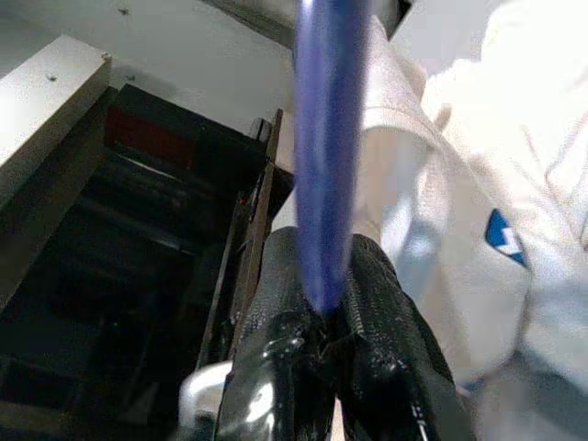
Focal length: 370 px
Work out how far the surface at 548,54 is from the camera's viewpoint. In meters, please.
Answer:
About 0.241 m.
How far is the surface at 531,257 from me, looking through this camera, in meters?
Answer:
About 0.193 m.
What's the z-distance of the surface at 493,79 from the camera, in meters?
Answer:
About 0.277 m.
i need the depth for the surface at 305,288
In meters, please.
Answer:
About 0.066 m.
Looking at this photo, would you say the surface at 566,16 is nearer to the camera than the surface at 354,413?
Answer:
Nope.
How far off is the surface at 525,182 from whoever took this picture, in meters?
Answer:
About 0.227 m.
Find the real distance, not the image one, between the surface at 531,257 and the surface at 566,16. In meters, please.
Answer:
About 0.168 m.
